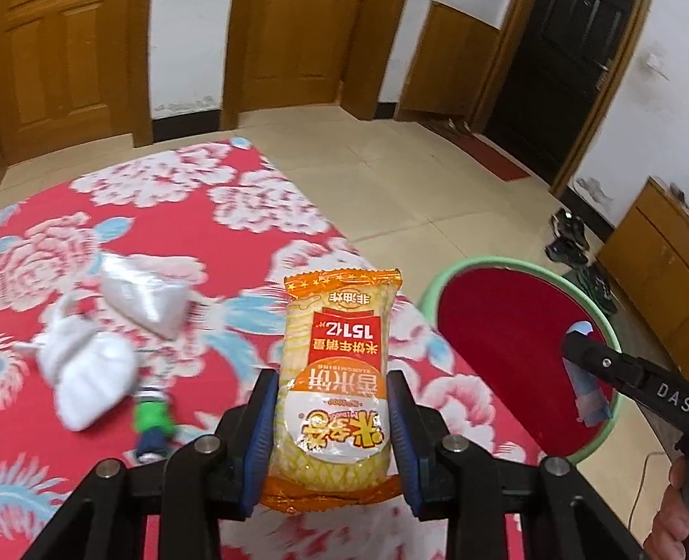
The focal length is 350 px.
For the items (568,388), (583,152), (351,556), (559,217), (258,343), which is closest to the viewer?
(351,556)

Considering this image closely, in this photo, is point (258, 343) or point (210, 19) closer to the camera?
point (258, 343)

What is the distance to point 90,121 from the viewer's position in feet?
4.108

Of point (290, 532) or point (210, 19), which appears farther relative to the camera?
point (210, 19)

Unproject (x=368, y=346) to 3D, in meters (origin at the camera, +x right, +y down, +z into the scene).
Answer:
(0.008, 0.023, 0.119)

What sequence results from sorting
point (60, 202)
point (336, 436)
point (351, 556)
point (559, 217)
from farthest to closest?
1. point (559, 217)
2. point (60, 202)
3. point (351, 556)
4. point (336, 436)

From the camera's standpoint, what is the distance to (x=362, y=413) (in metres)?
0.103

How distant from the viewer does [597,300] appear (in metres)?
1.221

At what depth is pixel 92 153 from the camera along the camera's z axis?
1.261 m

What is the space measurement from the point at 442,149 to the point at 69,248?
210.2 centimetres

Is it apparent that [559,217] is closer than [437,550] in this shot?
No

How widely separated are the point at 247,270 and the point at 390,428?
0.177 metres

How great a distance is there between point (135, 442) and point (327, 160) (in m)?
1.535

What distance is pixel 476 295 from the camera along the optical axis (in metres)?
0.394

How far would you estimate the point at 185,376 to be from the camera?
0.591 ft

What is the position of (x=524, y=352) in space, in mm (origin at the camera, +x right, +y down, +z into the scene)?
(252, 100, 429)

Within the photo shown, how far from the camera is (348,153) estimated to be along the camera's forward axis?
5.346 ft

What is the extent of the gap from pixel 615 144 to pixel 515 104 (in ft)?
2.904

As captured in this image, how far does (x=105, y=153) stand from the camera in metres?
1.275

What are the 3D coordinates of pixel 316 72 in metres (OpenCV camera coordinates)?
(-0.166, -1.305, 1.884)

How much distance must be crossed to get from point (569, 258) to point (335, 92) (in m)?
1.751

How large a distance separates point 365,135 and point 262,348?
6.067 ft

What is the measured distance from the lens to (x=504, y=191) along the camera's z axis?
1784mm
